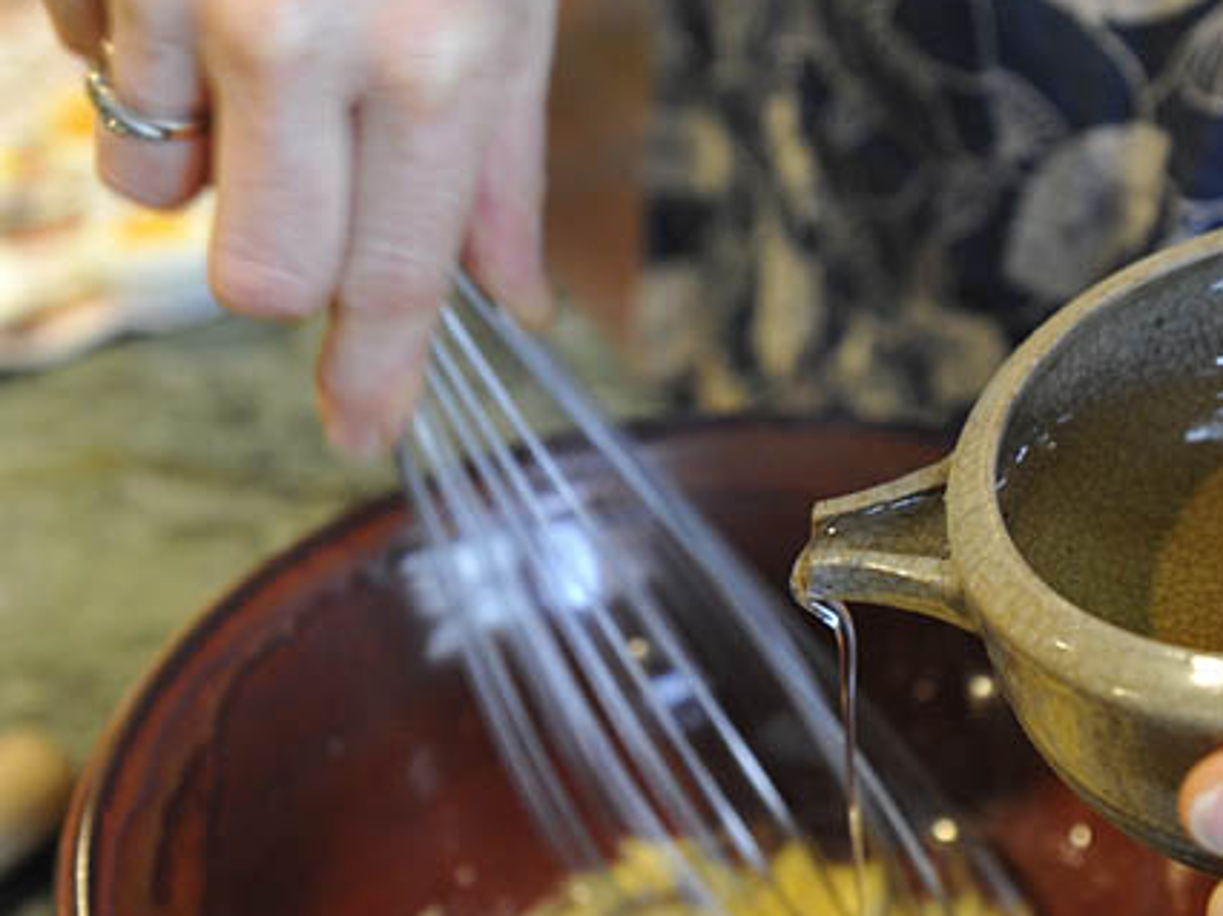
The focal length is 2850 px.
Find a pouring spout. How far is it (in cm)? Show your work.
Location: (885, 549)
Opposite edges: (793, 564), (945, 541)
Size in the image = sqrt((945 - 793)^2 + (564 - 541)^2) = 154 px
Physical size ≈ 2.3 cm
Depth = focal length * physical size / size in the image = 2850 * 2.3 / 154 = 42.6 cm
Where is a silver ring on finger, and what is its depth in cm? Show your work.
Location: (139, 119)
Opposite edges: (87, 93), (208, 133)
Size in the image = sqrt((208 - 87)^2 + (133 - 93)^2) = 127 px
Physical size ≈ 2.1 cm
Depth = focal length * physical size / size in the image = 2850 * 2.1 / 127 = 47.1 cm
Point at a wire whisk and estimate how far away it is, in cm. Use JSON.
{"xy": [664, 681], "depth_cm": 55.0}
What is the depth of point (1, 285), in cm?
69.2
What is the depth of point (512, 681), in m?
0.549
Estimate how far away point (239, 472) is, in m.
0.664
